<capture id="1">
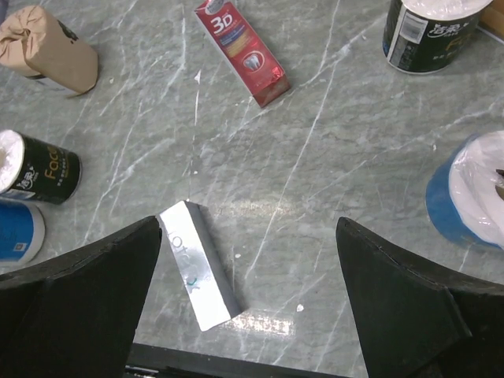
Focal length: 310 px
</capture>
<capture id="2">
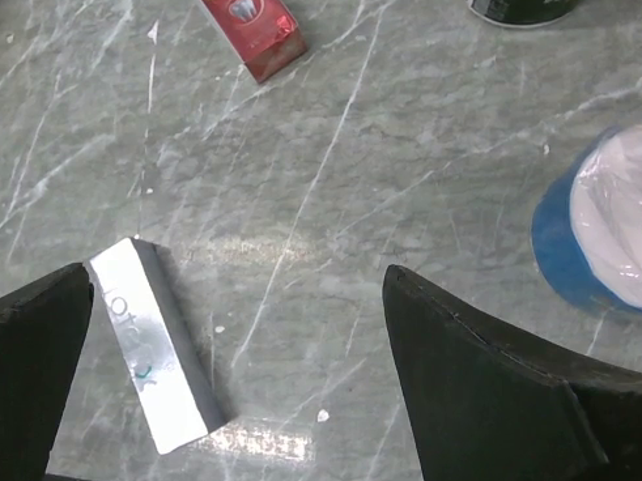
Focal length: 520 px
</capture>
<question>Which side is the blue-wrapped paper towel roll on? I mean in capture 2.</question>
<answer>right</answer>
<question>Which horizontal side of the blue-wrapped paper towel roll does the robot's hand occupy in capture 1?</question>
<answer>left</answer>
